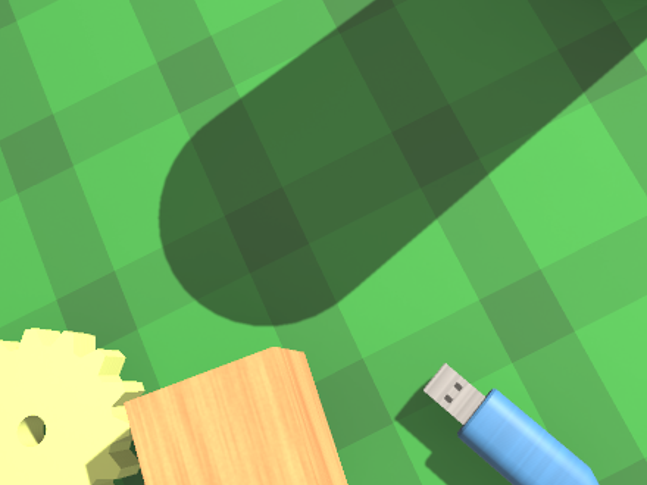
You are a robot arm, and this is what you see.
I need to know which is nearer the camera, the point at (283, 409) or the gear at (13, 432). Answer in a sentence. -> It looks like the point at (283, 409) is nearer.
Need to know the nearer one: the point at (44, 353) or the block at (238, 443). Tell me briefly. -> Closer: the block at (238, 443)
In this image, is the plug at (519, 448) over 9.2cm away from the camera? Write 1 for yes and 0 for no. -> 1
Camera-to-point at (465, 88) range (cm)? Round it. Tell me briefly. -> Approximately 20cm.
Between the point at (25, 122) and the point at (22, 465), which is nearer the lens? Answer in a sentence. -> The point at (22, 465) is closer.
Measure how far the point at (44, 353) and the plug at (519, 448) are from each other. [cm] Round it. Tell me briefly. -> About 11cm, straight-line.
